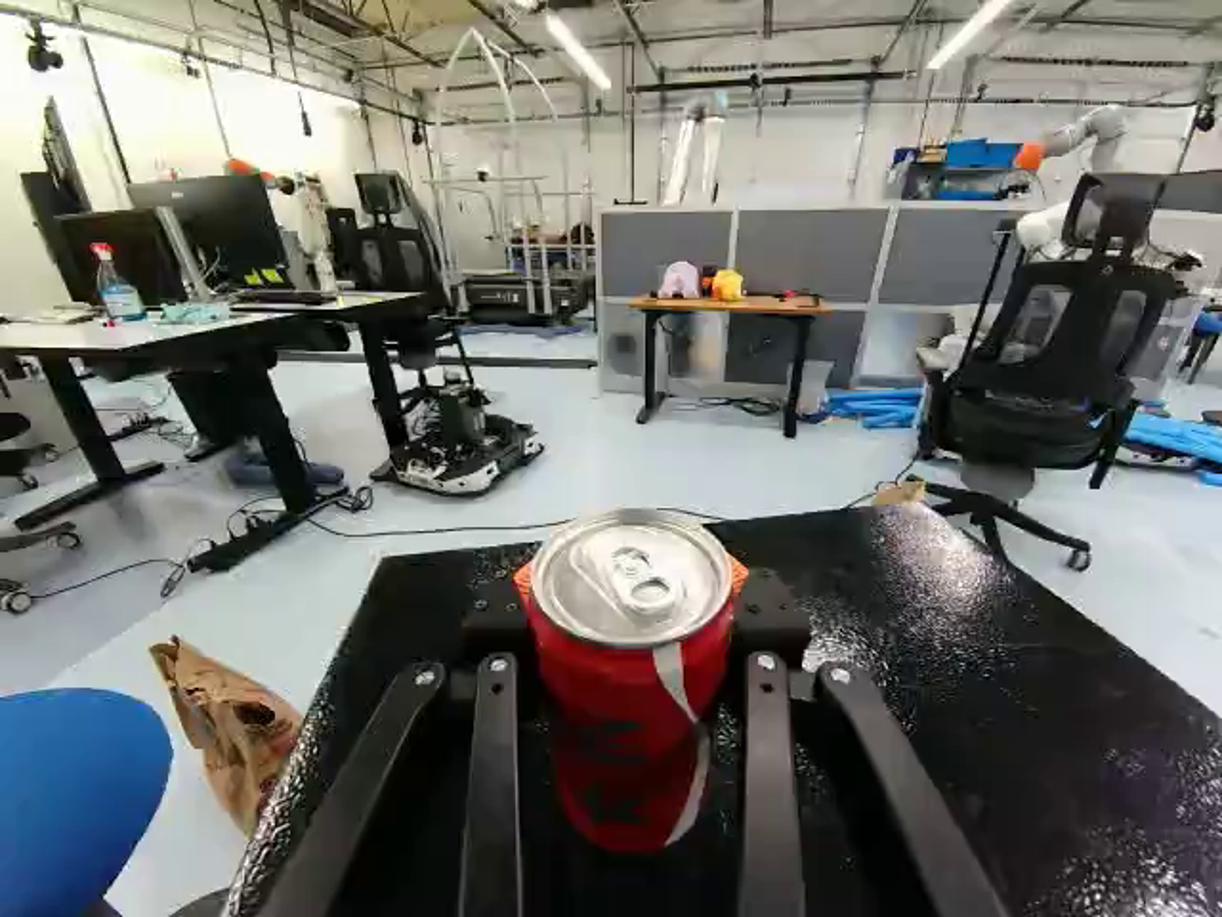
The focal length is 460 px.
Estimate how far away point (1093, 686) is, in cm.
24.5
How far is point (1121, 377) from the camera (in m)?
1.302
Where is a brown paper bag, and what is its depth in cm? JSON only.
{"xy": [243, 726], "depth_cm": 74.0}
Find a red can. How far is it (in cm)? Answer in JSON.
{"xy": [631, 591], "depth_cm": 12.9}
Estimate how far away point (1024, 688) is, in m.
0.246
